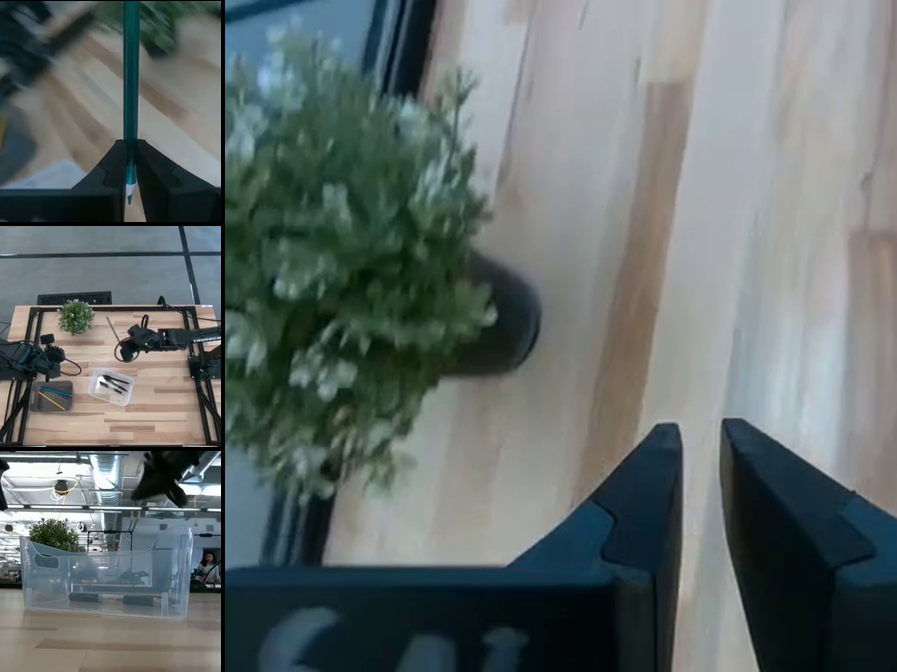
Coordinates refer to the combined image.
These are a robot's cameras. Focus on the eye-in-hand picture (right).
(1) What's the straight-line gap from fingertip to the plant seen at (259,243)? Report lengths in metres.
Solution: 0.158 m
